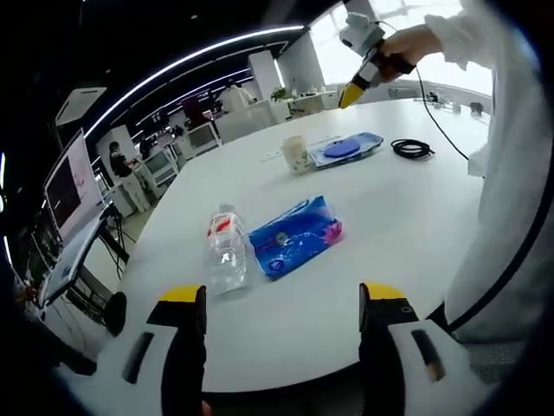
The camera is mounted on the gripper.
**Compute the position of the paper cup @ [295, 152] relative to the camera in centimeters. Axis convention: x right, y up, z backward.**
(2.8, 12.3, -40.6)

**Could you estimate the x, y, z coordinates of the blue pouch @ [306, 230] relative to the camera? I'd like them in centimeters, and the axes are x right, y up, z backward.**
(3.5, -3.6, -27.0)

